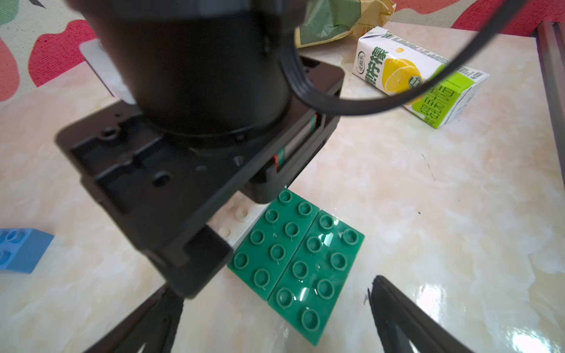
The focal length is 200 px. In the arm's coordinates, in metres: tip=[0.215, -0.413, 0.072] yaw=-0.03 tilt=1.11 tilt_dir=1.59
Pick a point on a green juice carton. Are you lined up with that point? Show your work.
Green juice carton: pixel (393, 64)
Spot straight below the gripper: (282, 289)
Gap right in the picture ≈ 0.125 m
Gap up in the picture ≈ 0.205 m
Picture right, in the arm's axes = (cos(yaw), sin(yaw)) = (cos(-0.03), sin(-0.03)) = (1.000, -0.030)
Picture up, in the arm's axes = (-sin(yaw), cos(yaw)) = (0.030, 1.000)
Move = gap right × picture right + gap up × picture up = 0.125 × (1.000, -0.030) + 0.205 × (0.030, 1.000) = (0.131, 0.201) m
New position = tip + move = (0.215, -0.413) + (0.131, 0.201) = (0.346, -0.212) m
Length of the move = √(0.131² + 0.201²) = 0.240 m
Lined up (within 0.02 m)? 0.240 ≥ 0.02, so no
